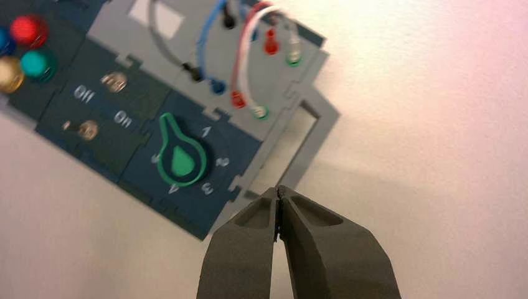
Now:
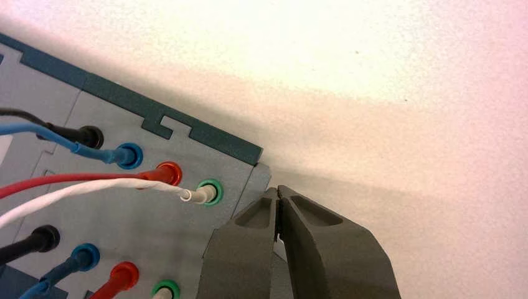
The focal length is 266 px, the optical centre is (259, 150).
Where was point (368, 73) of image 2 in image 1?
[380, 15]
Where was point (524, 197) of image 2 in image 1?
[483, 108]
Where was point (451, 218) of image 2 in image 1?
[430, 120]
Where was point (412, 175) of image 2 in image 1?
[405, 88]
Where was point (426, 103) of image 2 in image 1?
[420, 38]
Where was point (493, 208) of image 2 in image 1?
[461, 115]
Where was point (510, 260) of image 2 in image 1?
[468, 151]
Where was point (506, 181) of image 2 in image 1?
[472, 96]
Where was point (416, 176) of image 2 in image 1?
[408, 89]
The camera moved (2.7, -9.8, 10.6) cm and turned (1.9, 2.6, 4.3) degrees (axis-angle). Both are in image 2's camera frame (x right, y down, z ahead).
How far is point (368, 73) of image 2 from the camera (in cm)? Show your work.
Match in image 1: (380, 15)
Lens distortion: small
With the camera's turn undone = (380, 15) rotated by (-1.9, -2.6, -4.3) degrees = (354, 20)
Parallax in y = 20 - 73 = -53 px
Pixels from centre = 20 - 150 = -130 px
Depth = (focal length · move down - pixels from centre · move ahead) / parallax = (266 · (-9.8) - (-130) · 10.6) / (-53) = (-2606.8 - (-1378)) / (-53) = -1228.8 / (-53) = 23.2 cm
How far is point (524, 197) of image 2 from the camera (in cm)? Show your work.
Match in image 1: (483, 108)
Lens distortion: small
With the camera's turn undone = (483, 108) rotated by (-1.9, -2.6, -4.3) degrees = (459, 103)
Parallax in y = 103 - 197 = -94 px
Pixels from centre = 103 - 150 = -47 px
Depth = (focal length · move down - pixels from centre · move ahead) / parallax = (266 · (-9.8) - (-47) · 10.6) / (-94) = (-2606.8 - (-498.2)) / (-94) = -2108.6 / (-94) = 22.4 cm
